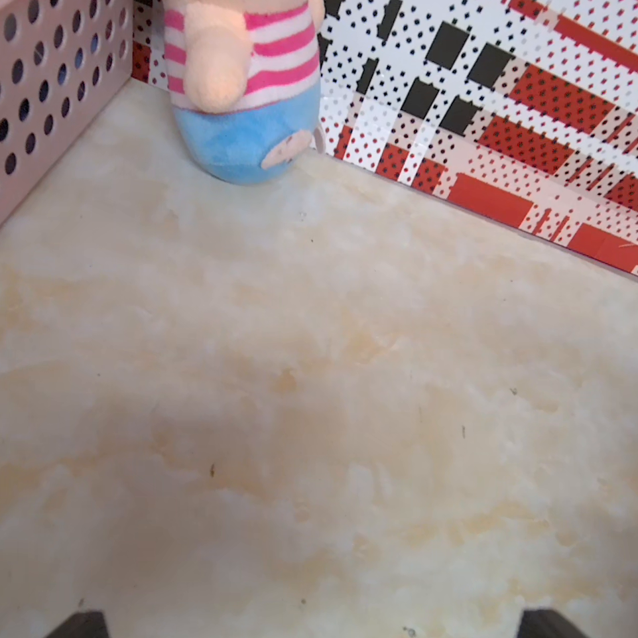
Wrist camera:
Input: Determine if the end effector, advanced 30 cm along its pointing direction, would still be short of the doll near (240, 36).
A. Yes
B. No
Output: B
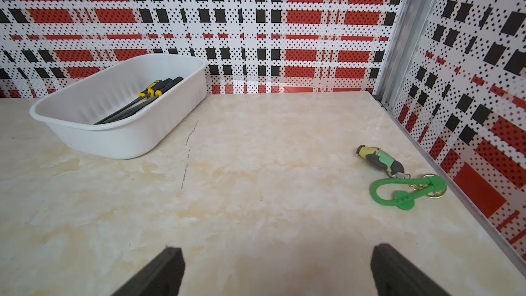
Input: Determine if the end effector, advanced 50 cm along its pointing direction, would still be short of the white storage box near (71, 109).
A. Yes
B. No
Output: B
